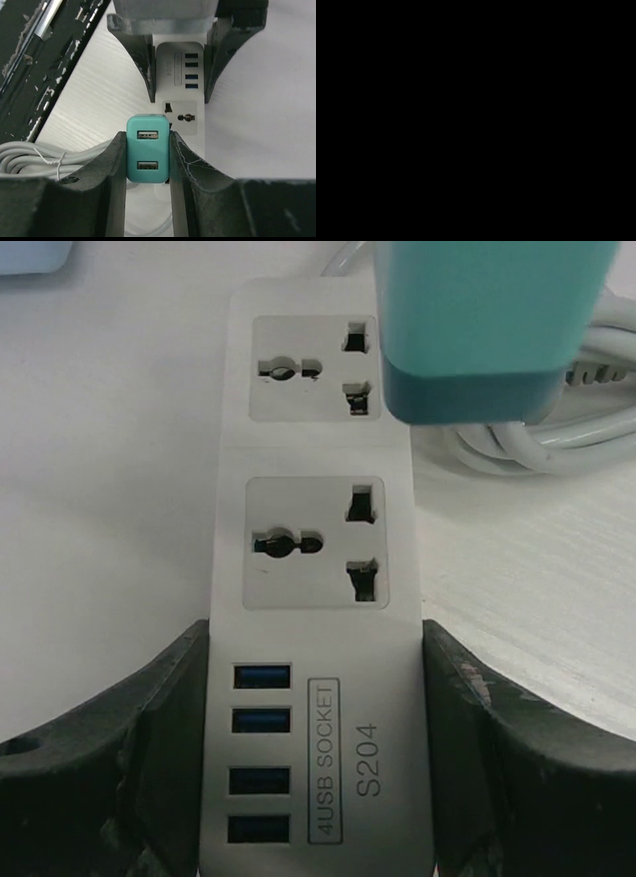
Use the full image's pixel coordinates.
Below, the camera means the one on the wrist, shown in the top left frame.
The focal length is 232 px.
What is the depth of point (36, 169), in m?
0.264
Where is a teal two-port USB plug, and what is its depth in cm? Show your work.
Position in the image: (147, 149)
Endpoints: (148, 114), (148, 183)
Size in pixels = 183 - 114 = 69 px
Real size: about 3.9 cm
Distance = focal length * real size / size in pixels = 232 * 3.9 / 69 = 13.1 cm
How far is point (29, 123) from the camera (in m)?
0.271
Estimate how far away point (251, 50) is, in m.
0.257
